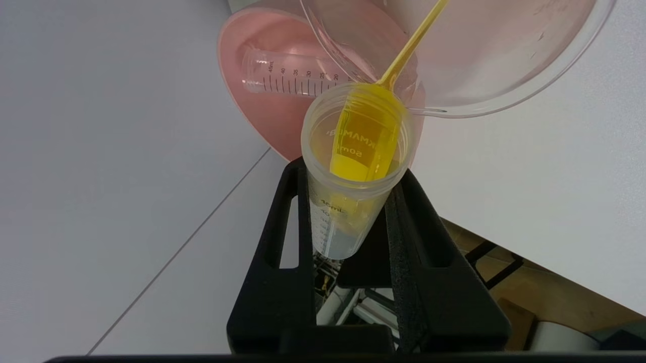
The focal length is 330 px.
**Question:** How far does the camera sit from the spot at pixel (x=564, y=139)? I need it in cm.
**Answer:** 20.4 cm

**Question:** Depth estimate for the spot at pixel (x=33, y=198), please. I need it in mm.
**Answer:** 227 mm

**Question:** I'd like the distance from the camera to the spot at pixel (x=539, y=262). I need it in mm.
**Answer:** 317 mm

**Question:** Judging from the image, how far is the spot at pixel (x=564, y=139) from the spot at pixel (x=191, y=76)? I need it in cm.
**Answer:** 29.2 cm

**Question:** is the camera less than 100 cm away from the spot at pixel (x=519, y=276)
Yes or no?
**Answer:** No

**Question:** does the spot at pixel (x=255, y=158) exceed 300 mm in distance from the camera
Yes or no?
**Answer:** Yes

